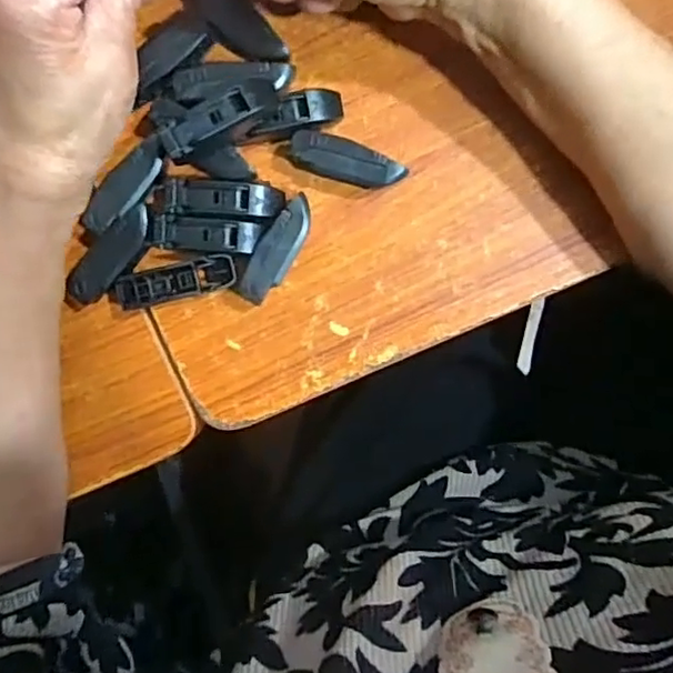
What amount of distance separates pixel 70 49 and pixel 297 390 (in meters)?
0.177

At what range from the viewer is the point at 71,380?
0.342 m

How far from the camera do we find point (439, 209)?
0.332 m

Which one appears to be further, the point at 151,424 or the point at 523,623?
the point at 151,424

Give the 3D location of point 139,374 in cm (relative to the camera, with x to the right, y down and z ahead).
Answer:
(-9.9, 1.9, 34.4)

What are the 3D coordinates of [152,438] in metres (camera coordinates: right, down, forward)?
(-0.093, 0.052, 0.347)

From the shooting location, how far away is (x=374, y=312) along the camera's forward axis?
1.104ft

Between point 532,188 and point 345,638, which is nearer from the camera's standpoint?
point 345,638

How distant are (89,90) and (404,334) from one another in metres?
0.177

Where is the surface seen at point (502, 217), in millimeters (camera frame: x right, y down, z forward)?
(79, -57, 331)

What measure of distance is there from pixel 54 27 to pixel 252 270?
0.408 feet

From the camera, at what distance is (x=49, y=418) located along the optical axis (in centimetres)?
31.5

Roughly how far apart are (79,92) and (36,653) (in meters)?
0.238

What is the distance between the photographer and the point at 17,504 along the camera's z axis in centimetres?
30.6

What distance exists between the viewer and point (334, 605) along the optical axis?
30.2 cm

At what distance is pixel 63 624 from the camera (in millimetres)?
314

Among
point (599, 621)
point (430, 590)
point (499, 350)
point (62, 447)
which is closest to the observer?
point (599, 621)

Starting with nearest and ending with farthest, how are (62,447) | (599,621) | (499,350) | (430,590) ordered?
(599,621) → (430,590) → (62,447) → (499,350)

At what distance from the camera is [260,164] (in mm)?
331

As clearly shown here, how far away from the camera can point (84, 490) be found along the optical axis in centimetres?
34.4

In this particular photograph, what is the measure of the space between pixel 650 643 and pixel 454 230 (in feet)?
0.627

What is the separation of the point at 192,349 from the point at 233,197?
7.7 cm
